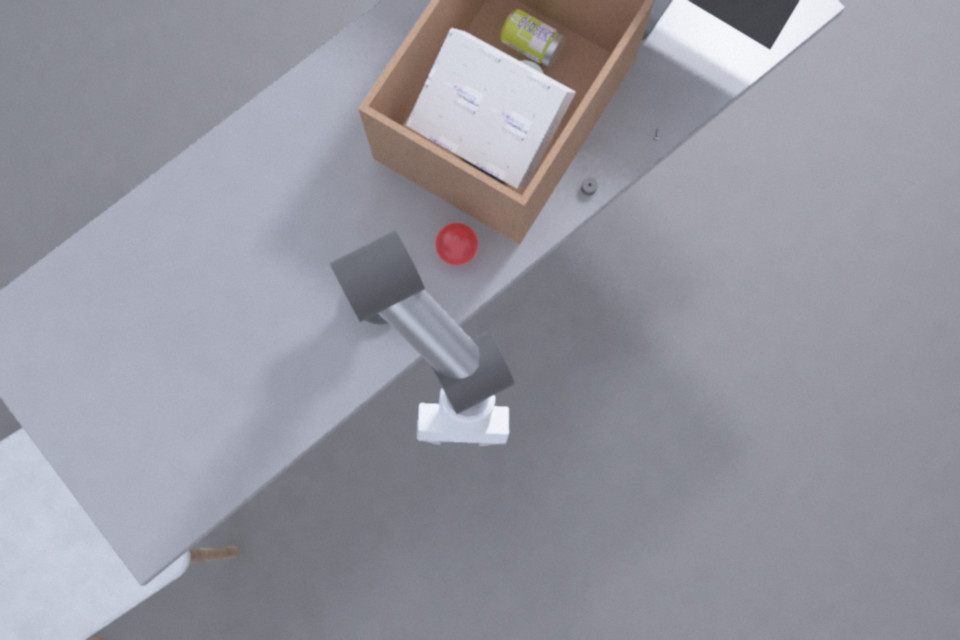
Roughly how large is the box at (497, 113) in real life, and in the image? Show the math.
Physical size ≈ 21.9 cm
Edge pixels: (428, 76), (549, 142)
Apparent size = sqrt((549 - 428)^2 + (142 - 76)^2) = 138 px
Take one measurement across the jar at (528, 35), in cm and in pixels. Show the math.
Physical size ≈ 11.0 cm
Edge pixels: (505, 22), (559, 53)
Apparent size = sqrt((559 - 505)^2 + (53 - 22)^2) = 62 px
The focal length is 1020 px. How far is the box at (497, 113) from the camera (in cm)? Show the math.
Depth = focal length * physical size / apparent size = 1020 * 21.9 / 138 = 161.9 cm
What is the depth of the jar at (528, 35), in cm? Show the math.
Depth = focal length * physical size / apparent size = 1020 * 11.0 / 62 = 181.0 cm
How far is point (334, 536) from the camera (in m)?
2.515
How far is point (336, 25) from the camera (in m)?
2.787
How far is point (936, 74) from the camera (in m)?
2.748
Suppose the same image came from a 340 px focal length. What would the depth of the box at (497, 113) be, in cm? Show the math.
Depth = focal length * physical size / apparent size = 340 * 21.9 / 138 = 54.0 cm
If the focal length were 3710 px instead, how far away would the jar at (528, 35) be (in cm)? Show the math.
Depth = focal length * physical size / apparent size = 3710 * 11.0 / 62 = 658.2 cm
